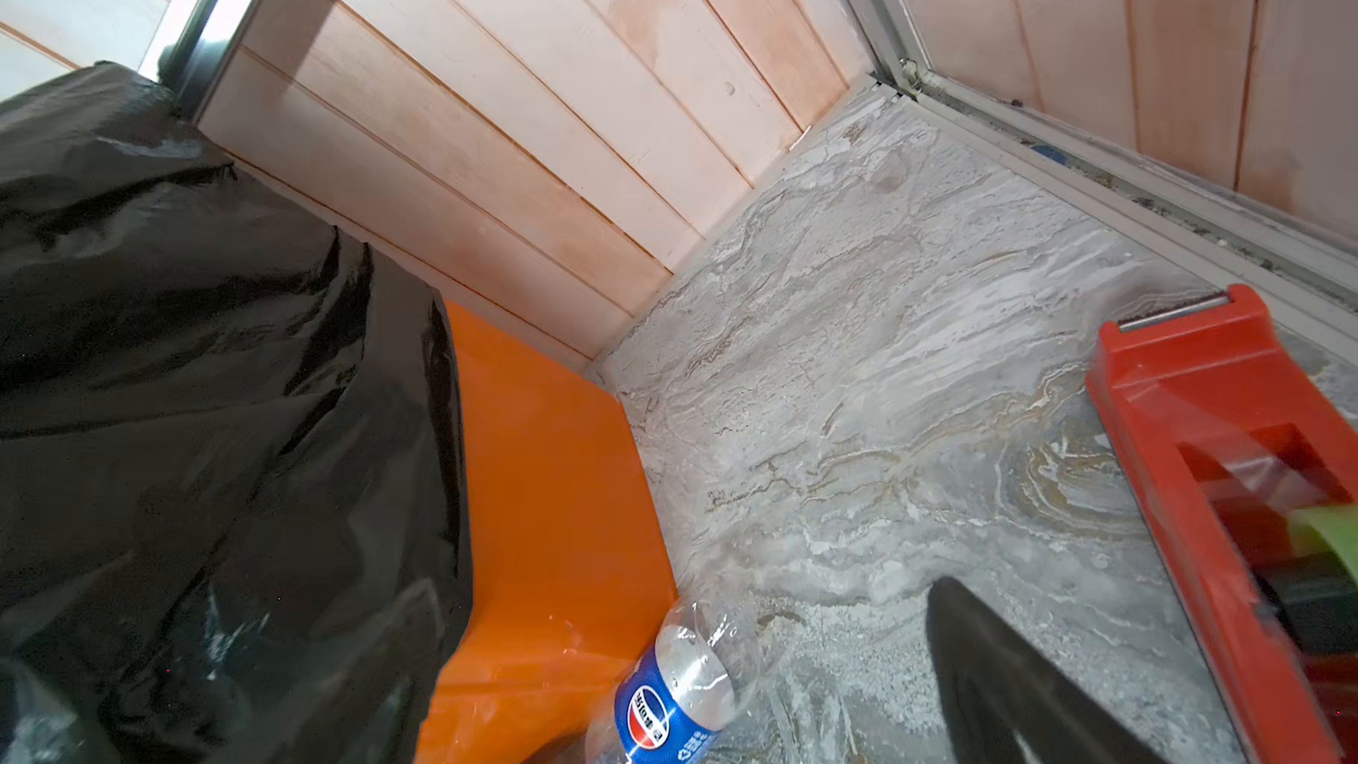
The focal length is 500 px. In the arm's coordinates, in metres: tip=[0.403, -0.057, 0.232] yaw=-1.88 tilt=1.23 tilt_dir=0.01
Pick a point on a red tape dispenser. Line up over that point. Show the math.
Red tape dispenser: pixel (1230, 455)
Going straight down, the gripper lands at: (996, 665)
Gap right in the image ≈ 0.103 m
Gap up in the image ≈ 0.049 m
Image right, in the arm's axes = (cos(yaw), sin(yaw)) = (cos(-1.88), sin(-1.88)) = (-0.304, -0.953)
Image up, in the arm's axes = (-sin(yaw), cos(yaw)) = (0.953, -0.304)
Move = gap right * image right + gap up * image up = 0.103 * (-0.304, -0.953) + 0.049 * (0.953, -0.304) = (0.015, -0.113) m
Target = tip + move = (0.403, -0.057) + (0.015, -0.113) = (0.418, -0.170) m
Distance to move = sqrt(0.015^2 + (-0.113)^2) = 0.114 m
Lined up to begin with (within 0.02 m)? 0.114 >= 0.02, so no
